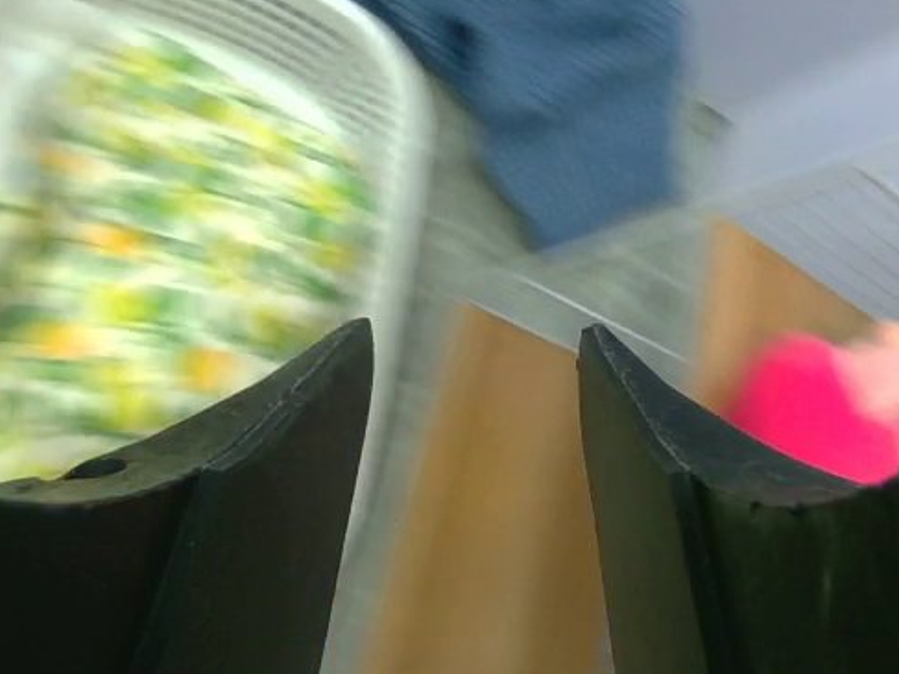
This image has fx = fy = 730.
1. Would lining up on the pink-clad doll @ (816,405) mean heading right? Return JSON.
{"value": true}
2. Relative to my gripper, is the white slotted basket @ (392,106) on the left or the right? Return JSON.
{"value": "left"}
